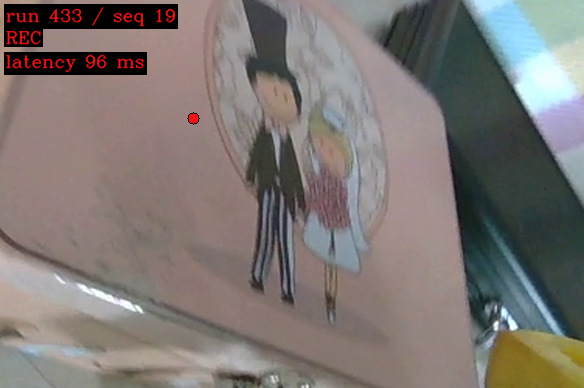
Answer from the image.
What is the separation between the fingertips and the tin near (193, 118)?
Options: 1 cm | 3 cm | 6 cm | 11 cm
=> 11 cm
